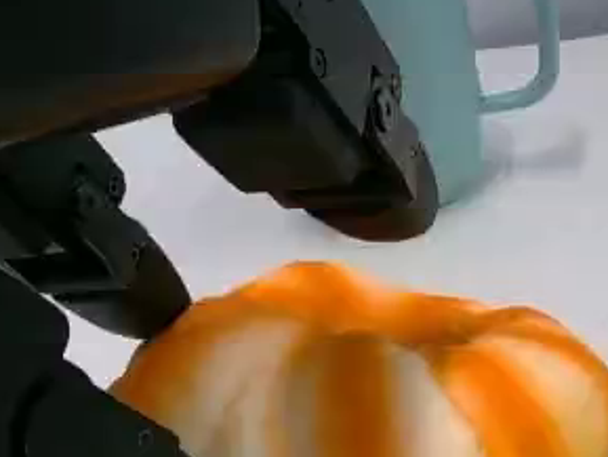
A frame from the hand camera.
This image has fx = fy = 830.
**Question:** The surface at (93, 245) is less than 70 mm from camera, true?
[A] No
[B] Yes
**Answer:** A

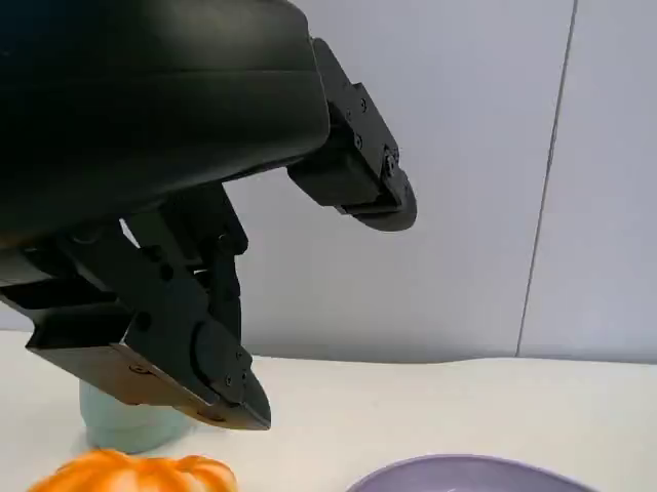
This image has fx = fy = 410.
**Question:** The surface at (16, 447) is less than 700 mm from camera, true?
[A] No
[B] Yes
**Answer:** B

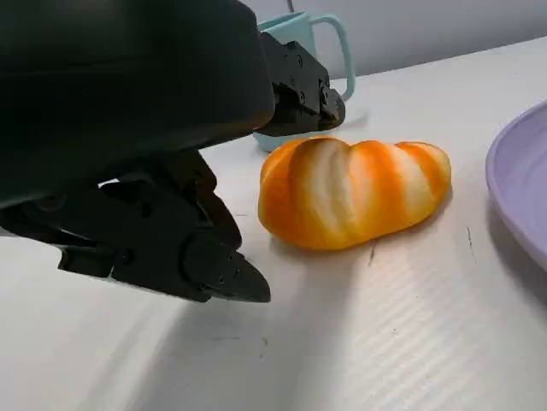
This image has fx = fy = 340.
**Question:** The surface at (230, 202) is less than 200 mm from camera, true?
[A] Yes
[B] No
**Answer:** B

